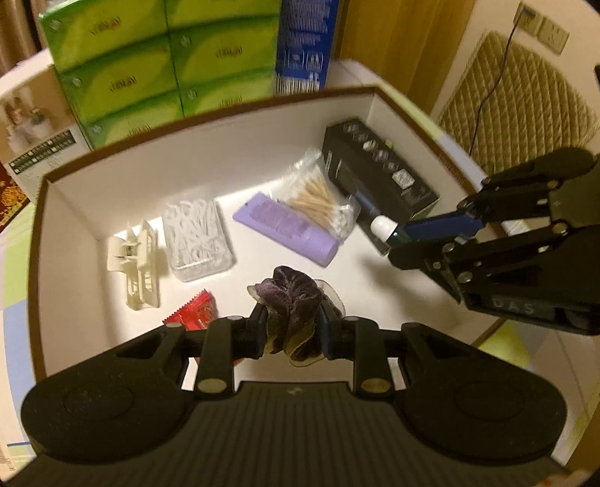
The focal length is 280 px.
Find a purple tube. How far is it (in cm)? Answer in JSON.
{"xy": [285, 227], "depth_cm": 27.3}
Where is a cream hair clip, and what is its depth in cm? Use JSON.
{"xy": [136, 250], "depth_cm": 22.1}
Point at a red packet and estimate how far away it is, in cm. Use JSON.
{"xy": [192, 310], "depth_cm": 22.8}
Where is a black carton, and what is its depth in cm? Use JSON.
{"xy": [379, 171], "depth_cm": 24.0}
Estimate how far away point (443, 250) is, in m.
0.14
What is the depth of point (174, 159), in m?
0.23
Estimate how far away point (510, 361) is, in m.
0.23
